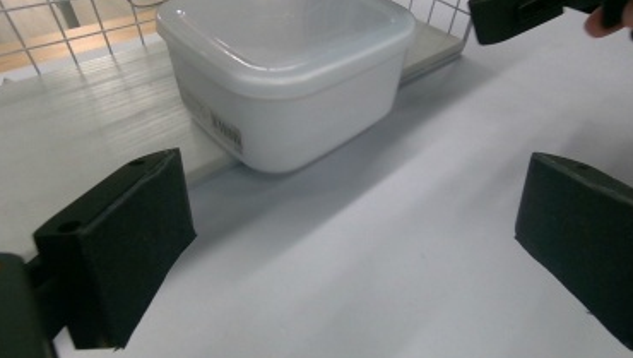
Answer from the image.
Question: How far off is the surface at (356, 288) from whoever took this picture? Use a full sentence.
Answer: The surface at (356, 288) has a depth from the camera of 18.2 cm.

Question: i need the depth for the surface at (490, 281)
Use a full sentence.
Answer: The range from the camera to the surface at (490, 281) is 18.8 cm.

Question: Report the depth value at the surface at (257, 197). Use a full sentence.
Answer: The distance between the camera and the surface at (257, 197) comes out to 21.9 cm.

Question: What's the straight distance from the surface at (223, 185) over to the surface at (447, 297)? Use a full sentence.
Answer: The Euclidean distance from the surface at (223, 185) to the surface at (447, 297) measures 13.9 cm.

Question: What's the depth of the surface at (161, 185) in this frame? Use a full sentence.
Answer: The surface at (161, 185) lies at roughly 7.8 cm from the camera.

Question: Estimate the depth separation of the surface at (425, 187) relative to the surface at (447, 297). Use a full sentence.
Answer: The difference in camera distance, the surface at (425, 187) minus the surface at (447, 297), is 5.1 cm.

